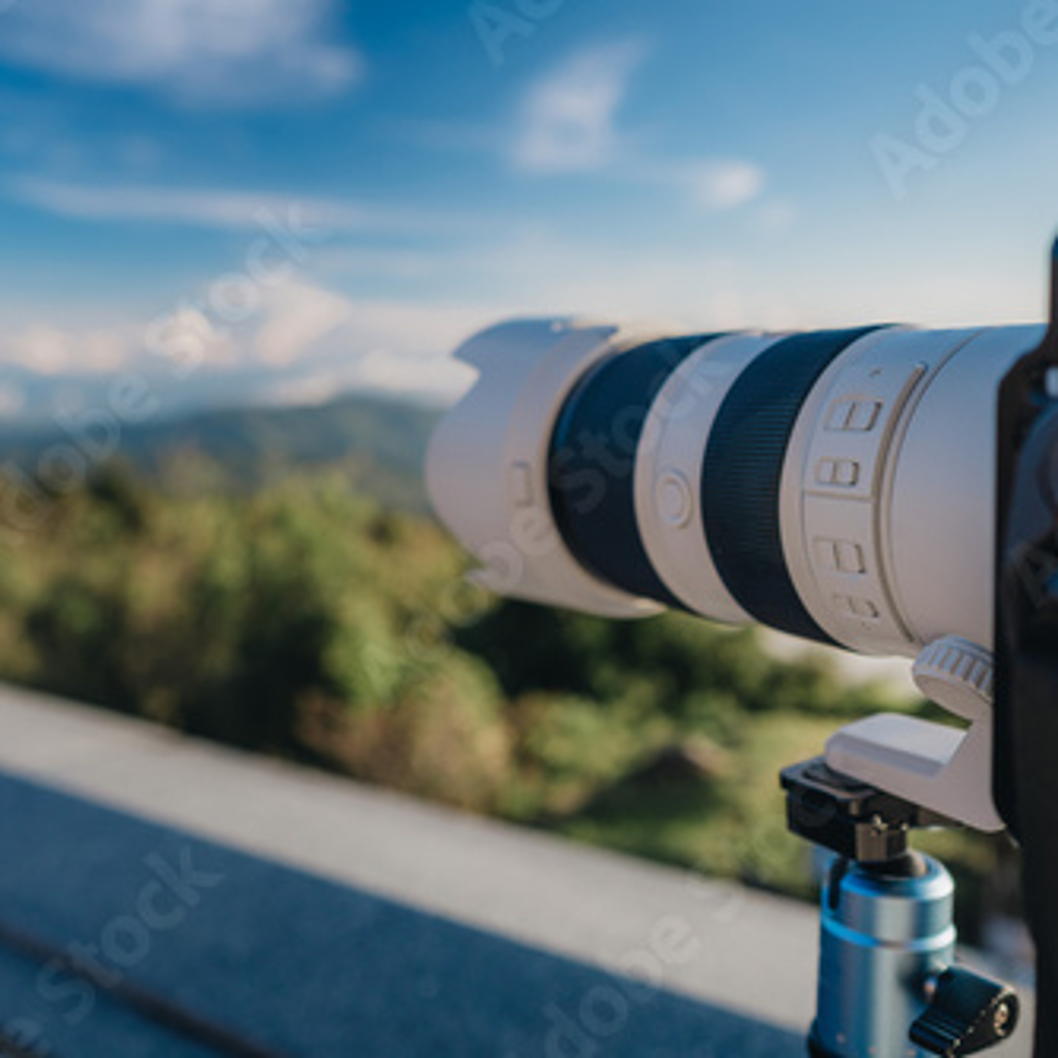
- The lens barrel — depth, in centimeters? Reply in plain English.
- Looks like 44.3 cm.
- The lens zoom ring at (761, 476) — depth, in centimeters? Reply in plain English.
- Looks like 43.3 cm.
- Measure the width of the lens barrel from the image. Measure in centimeters. Reply in plain English.
- Best guess: 8.4 cm.
- Measure longest side of the lens zoom ring at (761, 476). Measure in centimeters. Reply in plain English.
- Looks like 7.8 cm.
